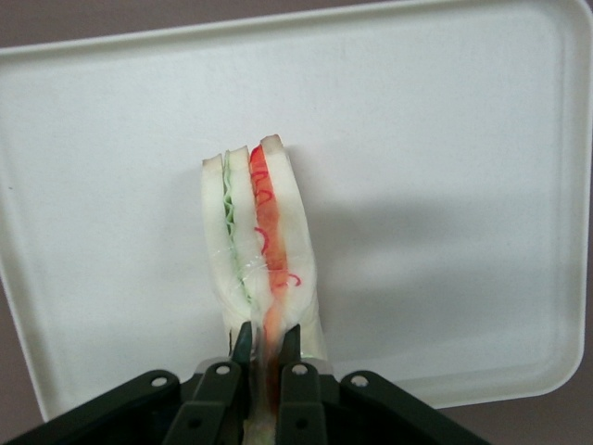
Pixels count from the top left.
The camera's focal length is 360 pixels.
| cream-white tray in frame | yes |
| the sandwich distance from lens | 15.9 cm |
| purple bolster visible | no |
